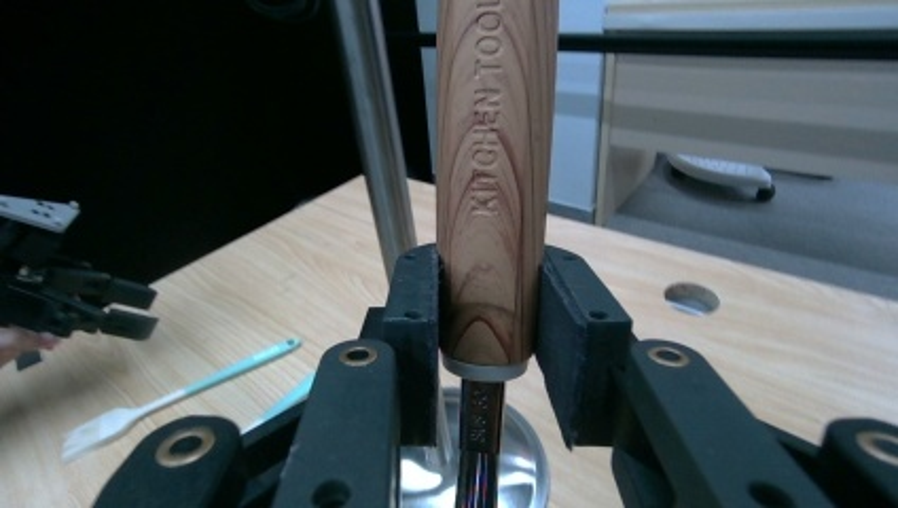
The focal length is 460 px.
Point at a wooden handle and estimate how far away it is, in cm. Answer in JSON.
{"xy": [496, 34], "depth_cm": 8.6}
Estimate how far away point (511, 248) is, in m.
0.094
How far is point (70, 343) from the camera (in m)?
0.494
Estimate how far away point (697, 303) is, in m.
0.447
